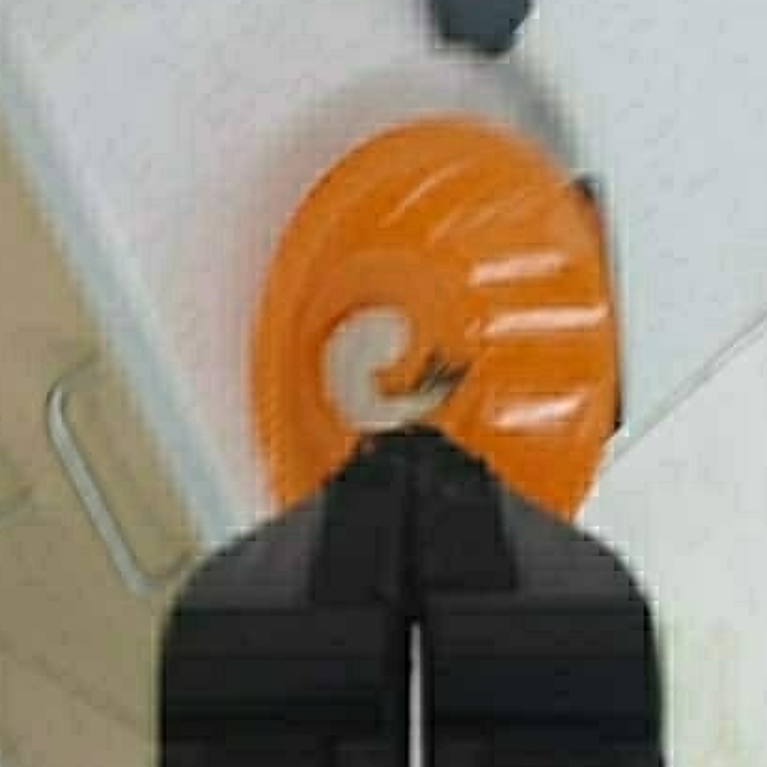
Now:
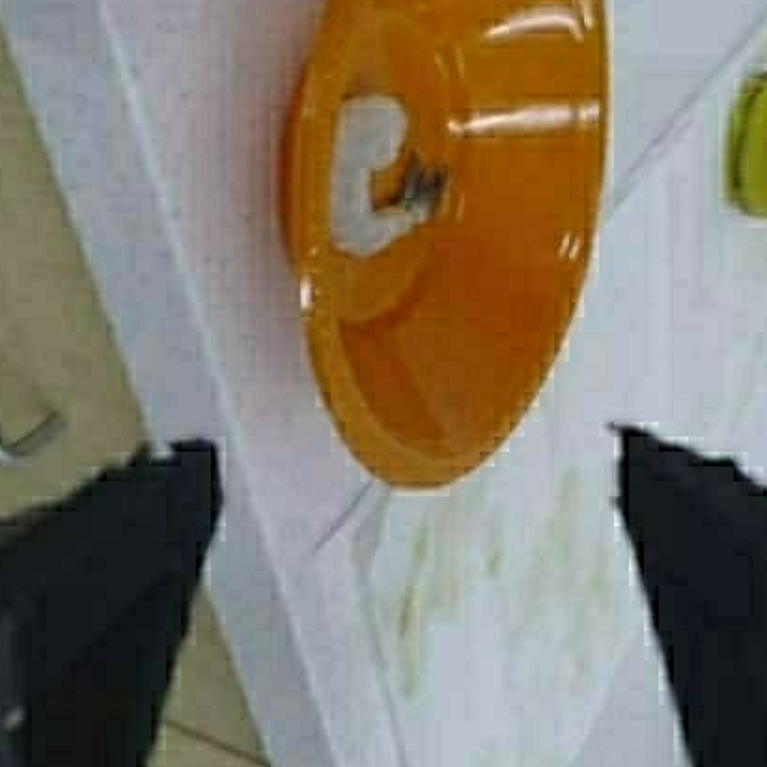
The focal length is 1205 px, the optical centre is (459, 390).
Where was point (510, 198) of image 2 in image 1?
[525, 386]
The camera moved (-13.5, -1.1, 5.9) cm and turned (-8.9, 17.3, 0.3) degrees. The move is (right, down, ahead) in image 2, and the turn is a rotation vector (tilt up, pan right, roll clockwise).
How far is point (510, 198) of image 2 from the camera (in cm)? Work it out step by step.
Match in image 1: (525, 386)
Lens distortion: small
With the camera's turn undone = (525, 386) rotated by (8.9, -17.3, -0.3) degrees = (152, 193)
Shift in x = 152 - 510 = -358 px
Pixels from centre = 152 - 459 = -307 px
Depth = (focal length * move right - pixels from centre * move ahead) / shift = (1205 * (-13.5) - (-307) * 5.9) / (-358) = (-16267.5 - (-1811.3)) / (-358) = -14456.2 / (-358) = 40.4 cm
